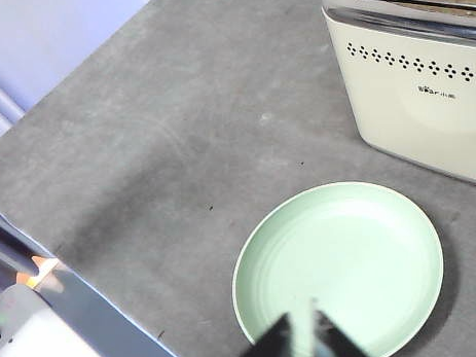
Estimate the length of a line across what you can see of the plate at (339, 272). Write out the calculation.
True size ≈ 19.8 cm
Edge pixels: (239, 252), (442, 283)
Apparent size = √((442 − 239)² + (283 − 252)²) = 205 px
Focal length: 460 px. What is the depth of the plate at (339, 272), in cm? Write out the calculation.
Depth = focal length × true size / apparent size = 460 × 19.8 / 205 = 44.4 cm
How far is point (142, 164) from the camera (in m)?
0.634
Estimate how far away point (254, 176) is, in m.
0.558
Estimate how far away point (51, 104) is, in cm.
79.3
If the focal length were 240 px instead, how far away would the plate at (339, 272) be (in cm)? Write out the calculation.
Depth = focal length × true size / apparent size = 240 × 19.8 / 205 = 23.2 cm
